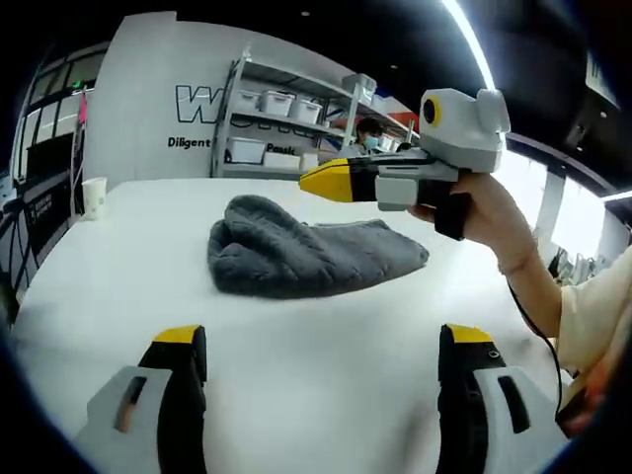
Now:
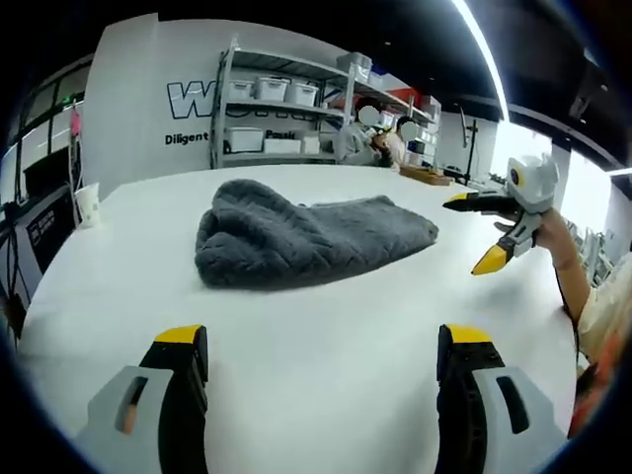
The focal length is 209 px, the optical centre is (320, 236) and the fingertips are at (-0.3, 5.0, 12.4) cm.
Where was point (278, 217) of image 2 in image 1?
[287, 234]
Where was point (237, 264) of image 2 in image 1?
[251, 274]
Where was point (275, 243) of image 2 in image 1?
[284, 257]
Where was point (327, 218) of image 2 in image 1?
[329, 238]
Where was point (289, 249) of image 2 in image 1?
[298, 264]
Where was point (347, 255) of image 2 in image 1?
[348, 273]
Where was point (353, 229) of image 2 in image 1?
[352, 249]
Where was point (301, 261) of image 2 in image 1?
[308, 275]
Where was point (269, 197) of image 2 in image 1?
[278, 214]
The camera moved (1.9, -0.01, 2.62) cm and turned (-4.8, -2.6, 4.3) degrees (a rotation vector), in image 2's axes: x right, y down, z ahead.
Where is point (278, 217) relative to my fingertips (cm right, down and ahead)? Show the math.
Match in image 1: (287, 234)
Lens distortion: small
Without the rotation = (287, 234) rotated by (4.8, 2.6, -4.3) degrees = (296, 219)
Parallax in x = 296 − 278 = 18 px
Pixels from centre = 296 − 320 = -24 px
Depth = (focal length × move right − pixels from centre × move ahead) ÷ parallax = (209 × 1.9 − (-24) × 2.62) ÷ 18 = (397.1 − (-62.88)) ÷ 18 = 459.98 ÷ 18 = 25.6 cm
Right of the camera = (x − centre x) × depth ÷ focal length = (278 − 320) × 25.6 ÷ 209 = -5.1 cm
Down from the camera = (y − centre y) × depth ÷ focal length = (217 − 236) × 25.6 ÷ 209 = -2.3 cm
Offset = (right, down, depth) − fingertips = (-5.1, -2.3, 25.6) − (-0.3, 5.0, 12.4) = (-4.8, -7.3, 13.2) cm
Between the fingers? no
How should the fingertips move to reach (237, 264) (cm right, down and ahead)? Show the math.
Match in image 1: (251, 274)
Lens distortion: too large to triangulate
Depth by eye ≈ 18.5 cm
Right of the camera ≈ -7.8 cm
Down from the camera ≈ 2.6 cm
Offset = (right, down, depth) − fingertips = (-7.8, 2.6, 18.5) − (-0.3, 5.0, 12.4) = (-7.5, -2.4, 6.1) cm
Between the fingers? no
